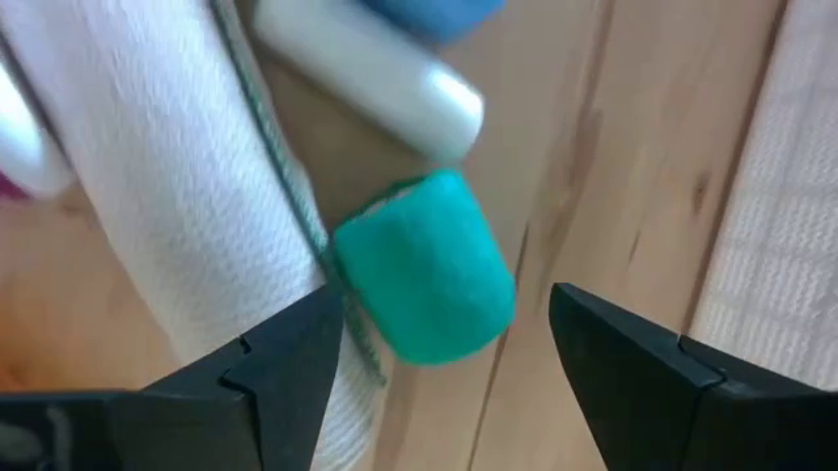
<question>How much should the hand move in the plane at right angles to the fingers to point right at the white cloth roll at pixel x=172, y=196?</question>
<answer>74 millimetres left; 27 millimetres up</answer>
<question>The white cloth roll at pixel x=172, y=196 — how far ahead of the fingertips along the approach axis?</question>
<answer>9 millimetres</answer>
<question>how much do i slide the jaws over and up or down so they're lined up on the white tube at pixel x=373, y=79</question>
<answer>25 millimetres left; 55 millimetres up</answer>
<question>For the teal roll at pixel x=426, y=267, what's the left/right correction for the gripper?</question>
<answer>8 millimetres left</answer>
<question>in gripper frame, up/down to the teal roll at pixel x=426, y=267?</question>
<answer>4 millimetres up</answer>
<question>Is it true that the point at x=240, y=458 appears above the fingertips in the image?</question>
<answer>no</answer>
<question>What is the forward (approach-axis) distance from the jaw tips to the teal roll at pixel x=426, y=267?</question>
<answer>17 millimetres</answer>
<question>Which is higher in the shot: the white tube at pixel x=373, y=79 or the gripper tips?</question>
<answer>the white tube at pixel x=373, y=79</answer>
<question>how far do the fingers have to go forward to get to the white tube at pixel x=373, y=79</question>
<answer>48 millimetres</answer>
